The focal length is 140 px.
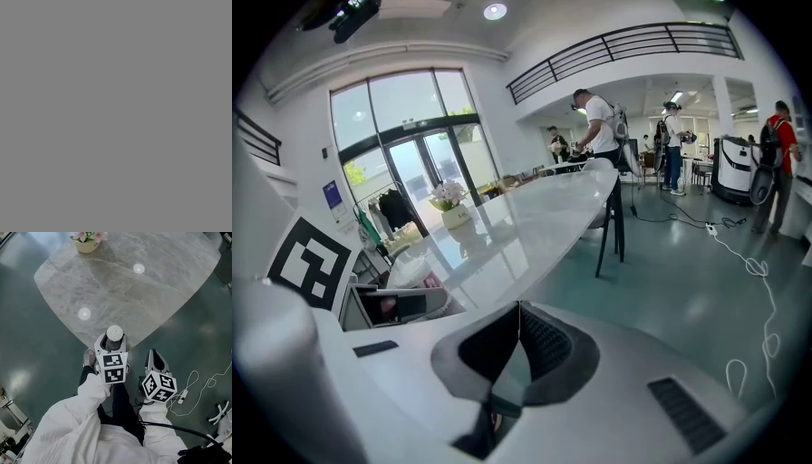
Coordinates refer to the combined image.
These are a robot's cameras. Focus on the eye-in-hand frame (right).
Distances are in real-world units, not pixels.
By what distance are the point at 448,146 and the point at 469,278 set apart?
375.0 centimetres

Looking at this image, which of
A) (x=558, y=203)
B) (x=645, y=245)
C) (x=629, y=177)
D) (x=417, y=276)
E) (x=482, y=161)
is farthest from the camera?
(x=482, y=161)

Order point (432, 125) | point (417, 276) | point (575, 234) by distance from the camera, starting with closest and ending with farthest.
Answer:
point (417, 276), point (575, 234), point (432, 125)

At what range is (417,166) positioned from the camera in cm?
237.9

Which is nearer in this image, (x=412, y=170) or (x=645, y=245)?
(x=645, y=245)

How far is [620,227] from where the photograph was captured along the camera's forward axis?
0.815 meters

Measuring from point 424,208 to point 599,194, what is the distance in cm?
334.8

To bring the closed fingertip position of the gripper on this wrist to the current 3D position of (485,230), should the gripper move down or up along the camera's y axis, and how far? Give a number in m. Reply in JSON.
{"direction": "up", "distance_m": 0.071}

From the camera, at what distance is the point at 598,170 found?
2.542 feet

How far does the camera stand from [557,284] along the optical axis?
1017 millimetres

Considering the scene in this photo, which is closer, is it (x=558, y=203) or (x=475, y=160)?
(x=558, y=203)

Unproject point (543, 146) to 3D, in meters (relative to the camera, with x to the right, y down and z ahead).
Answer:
(0.819, -3.307, 4.515)

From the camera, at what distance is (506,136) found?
137.07 inches

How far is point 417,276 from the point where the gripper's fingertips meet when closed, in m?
0.125

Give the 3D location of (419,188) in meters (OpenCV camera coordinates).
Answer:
(-2.230, -1.042, 2.505)

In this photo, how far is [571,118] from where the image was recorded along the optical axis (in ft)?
13.853

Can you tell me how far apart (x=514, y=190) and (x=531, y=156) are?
4.096 metres

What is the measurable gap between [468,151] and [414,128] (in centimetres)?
142.8

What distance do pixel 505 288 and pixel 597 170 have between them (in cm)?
92.3

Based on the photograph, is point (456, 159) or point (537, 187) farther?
point (456, 159)

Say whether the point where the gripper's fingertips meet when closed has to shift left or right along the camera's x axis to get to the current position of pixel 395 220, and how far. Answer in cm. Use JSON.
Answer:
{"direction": "left", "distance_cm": 226.4}

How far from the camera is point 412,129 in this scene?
6.649 feet

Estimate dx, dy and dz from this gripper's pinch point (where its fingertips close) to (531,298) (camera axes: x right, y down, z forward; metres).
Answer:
(0.085, 0.423, 0.873)

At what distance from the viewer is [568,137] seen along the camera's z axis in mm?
5502

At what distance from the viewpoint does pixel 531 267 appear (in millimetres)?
207

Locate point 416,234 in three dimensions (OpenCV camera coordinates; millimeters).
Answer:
(-2319, -11, 2608)

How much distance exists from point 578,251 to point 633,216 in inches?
40.09
